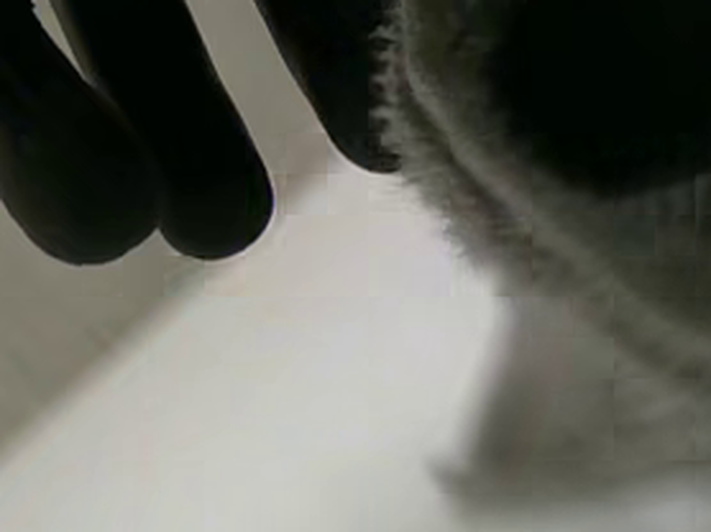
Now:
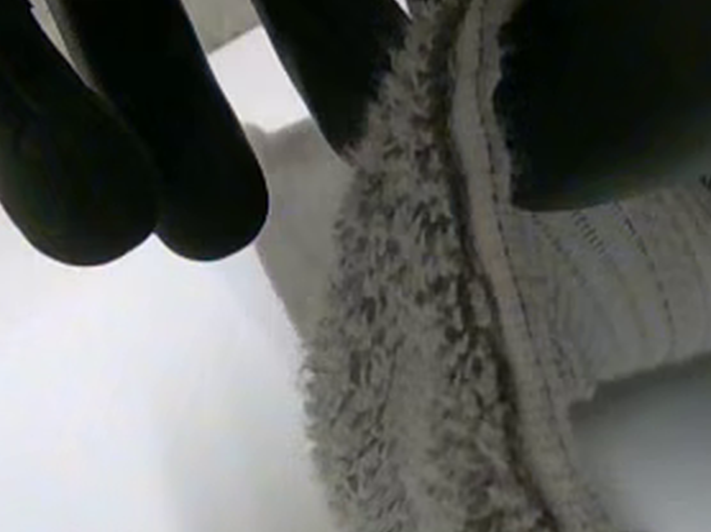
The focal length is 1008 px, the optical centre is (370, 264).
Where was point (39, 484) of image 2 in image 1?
out of view
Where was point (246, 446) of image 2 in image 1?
out of view
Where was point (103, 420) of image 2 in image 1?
out of view
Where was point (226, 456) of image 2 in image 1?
out of view
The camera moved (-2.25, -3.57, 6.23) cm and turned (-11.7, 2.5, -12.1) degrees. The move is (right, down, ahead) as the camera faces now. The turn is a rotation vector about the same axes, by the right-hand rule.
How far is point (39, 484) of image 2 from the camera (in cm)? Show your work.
Same point in image 1: out of view, so can't triangulate
Estimated depth ≈ 35.0 cm
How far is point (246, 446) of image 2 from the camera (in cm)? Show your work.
Same point in image 1: out of view, so can't triangulate
Estimated depth ≈ 31.7 cm
